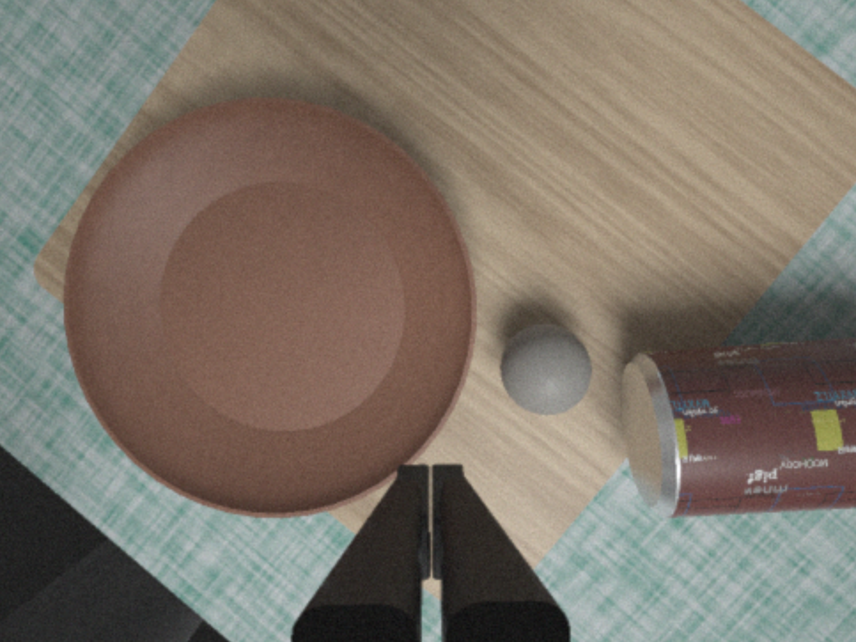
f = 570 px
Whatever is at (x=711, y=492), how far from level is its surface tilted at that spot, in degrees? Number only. 24
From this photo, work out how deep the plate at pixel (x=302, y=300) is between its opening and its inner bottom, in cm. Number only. 1.9
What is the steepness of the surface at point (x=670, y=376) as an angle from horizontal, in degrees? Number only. 56
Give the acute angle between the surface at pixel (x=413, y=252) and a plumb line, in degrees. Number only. 65
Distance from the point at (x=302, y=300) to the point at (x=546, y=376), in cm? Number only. 12.2
